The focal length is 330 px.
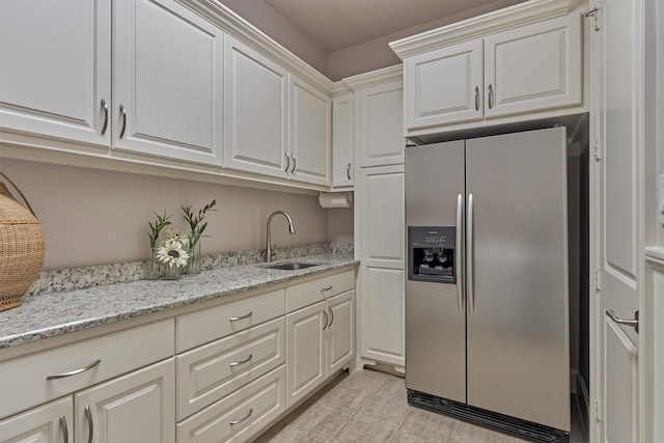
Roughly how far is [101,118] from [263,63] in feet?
3.51

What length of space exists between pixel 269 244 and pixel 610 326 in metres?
1.98

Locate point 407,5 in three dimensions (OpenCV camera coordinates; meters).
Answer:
(0.60, -1.71, 2.63)

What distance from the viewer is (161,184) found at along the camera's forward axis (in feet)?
6.06

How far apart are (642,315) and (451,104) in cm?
155

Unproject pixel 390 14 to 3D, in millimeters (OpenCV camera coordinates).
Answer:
(483, -1709, 2727)

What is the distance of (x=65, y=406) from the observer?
0.99 meters

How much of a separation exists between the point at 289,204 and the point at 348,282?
0.83 meters

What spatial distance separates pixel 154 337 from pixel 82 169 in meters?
0.88

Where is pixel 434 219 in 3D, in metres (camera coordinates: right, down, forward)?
(0.64, -0.01, 2.06)

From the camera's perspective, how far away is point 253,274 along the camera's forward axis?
194 cm

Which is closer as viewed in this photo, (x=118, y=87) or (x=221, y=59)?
(x=118, y=87)

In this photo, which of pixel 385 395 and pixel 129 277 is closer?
pixel 129 277

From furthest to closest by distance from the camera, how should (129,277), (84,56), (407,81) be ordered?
(407,81), (129,277), (84,56)

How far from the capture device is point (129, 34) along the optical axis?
1.38 m

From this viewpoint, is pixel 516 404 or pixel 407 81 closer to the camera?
pixel 516 404

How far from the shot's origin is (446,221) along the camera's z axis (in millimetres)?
2027

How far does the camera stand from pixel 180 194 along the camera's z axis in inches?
76.8

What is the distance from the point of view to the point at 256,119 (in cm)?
204

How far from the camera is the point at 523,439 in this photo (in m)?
1.84

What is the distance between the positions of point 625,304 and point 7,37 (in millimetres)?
2242

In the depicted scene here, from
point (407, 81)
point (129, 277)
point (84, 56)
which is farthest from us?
point (407, 81)

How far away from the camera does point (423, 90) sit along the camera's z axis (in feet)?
7.10
